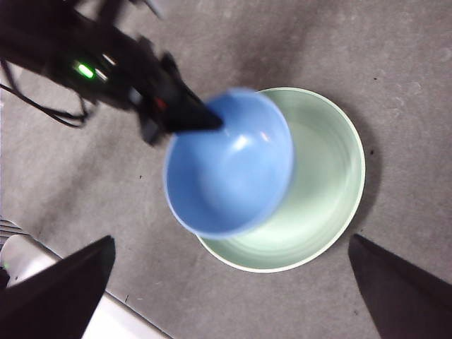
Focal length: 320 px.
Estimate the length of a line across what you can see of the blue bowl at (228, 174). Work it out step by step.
Physical span ~ 13.8 cm
Edges: (178, 219), (282, 115)
Apparent span = sqrt((282 - 178)**2 + (219 - 115)**2) = 147 px
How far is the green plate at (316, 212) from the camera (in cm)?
31.3
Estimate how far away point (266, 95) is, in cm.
36.3
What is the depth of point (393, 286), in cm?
9.3
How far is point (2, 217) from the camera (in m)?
0.57
